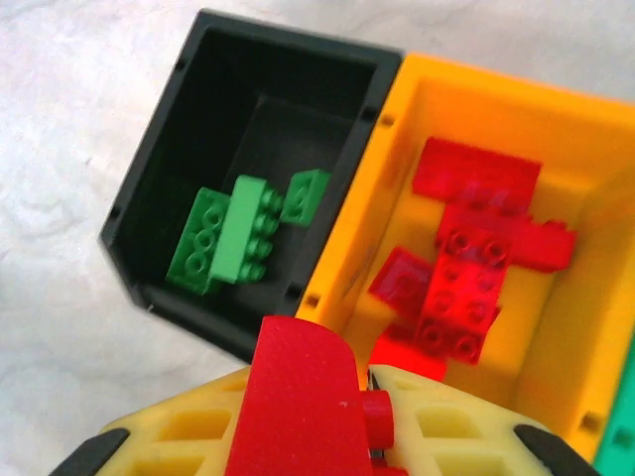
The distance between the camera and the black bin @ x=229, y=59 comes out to 240 mm.
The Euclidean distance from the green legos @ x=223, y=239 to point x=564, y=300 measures 188 mm.
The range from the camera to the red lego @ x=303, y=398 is 62 mm.
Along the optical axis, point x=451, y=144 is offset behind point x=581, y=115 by 63 mm.
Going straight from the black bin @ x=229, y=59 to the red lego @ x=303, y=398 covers 229 mm.
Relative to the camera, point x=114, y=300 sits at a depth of 296 mm.
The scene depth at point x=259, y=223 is 238 mm.
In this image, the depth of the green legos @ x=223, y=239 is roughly 240 mm.
